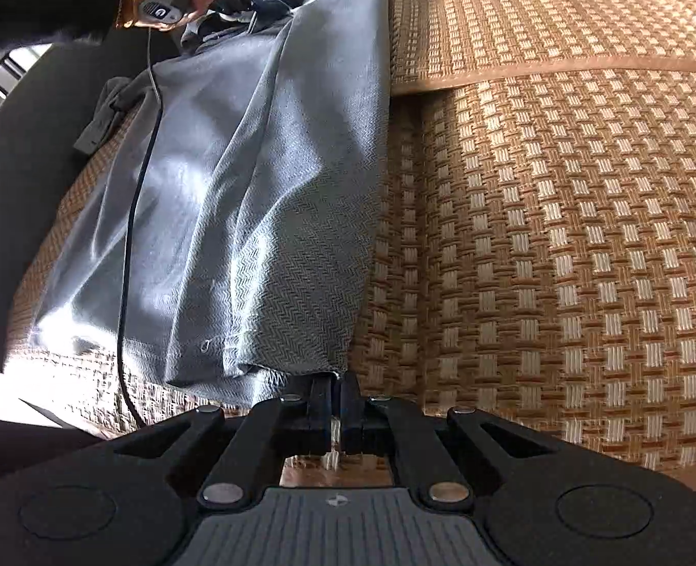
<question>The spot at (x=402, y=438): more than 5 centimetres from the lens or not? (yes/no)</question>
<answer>Yes.</answer>
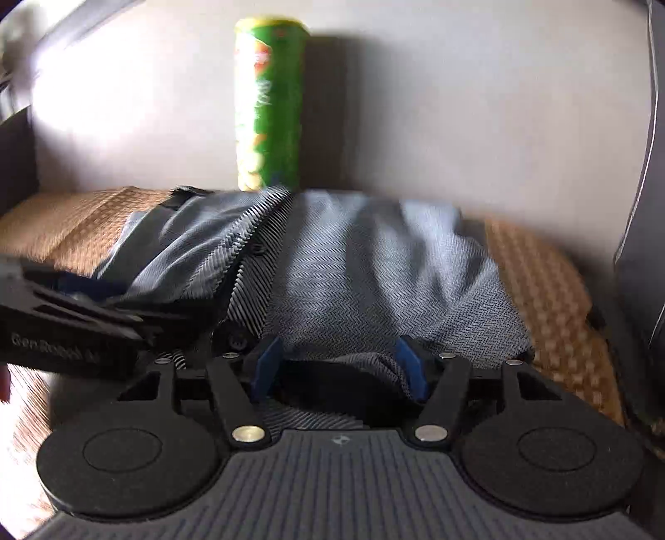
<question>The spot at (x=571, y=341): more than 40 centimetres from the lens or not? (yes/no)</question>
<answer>No.</answer>
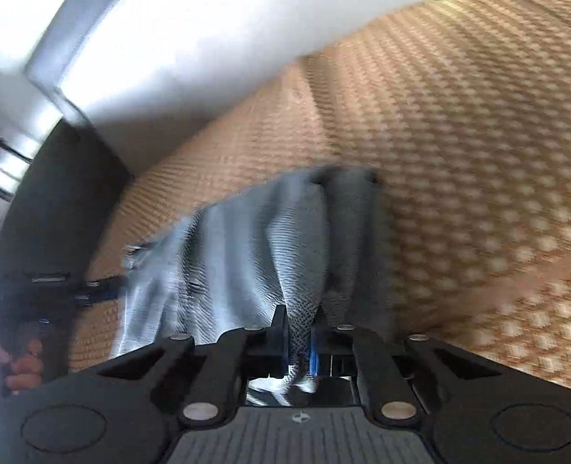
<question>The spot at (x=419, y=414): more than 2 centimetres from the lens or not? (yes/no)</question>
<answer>Yes.</answer>
